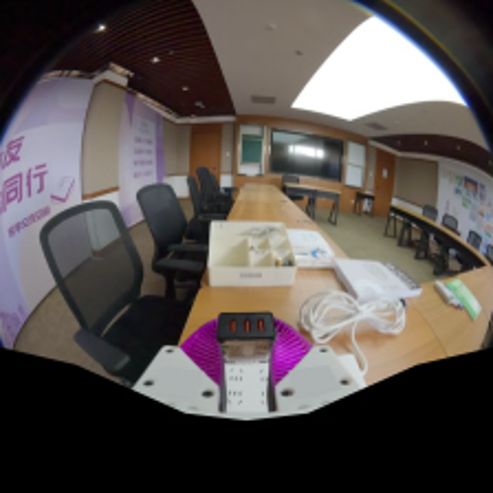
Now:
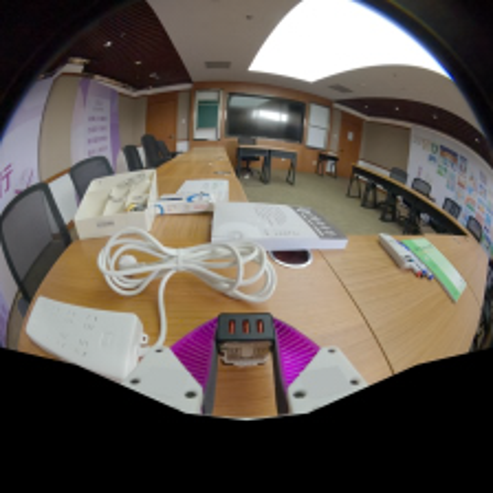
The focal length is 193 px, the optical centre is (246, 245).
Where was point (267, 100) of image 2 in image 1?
[308, 137]
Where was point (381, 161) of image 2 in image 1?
[414, 198]
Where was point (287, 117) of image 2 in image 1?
[327, 155]
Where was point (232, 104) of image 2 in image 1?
[274, 140]
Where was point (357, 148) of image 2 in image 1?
[391, 185]
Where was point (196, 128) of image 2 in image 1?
[241, 163]
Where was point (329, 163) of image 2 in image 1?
[366, 202]
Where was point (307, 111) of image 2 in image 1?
[345, 148]
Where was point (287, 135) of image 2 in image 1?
[327, 173]
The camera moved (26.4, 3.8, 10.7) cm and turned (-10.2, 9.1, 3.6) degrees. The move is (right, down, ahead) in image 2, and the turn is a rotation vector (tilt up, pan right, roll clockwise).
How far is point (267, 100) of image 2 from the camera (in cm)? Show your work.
Same point in image 1: (308, 137)
Lens distortion: too large to triangulate
Depth ≈ 422.8 cm
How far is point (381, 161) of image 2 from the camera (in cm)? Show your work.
Same point in image 1: (414, 198)
Lens distortion: too large to triangulate
Depth ≈ 470.8 cm
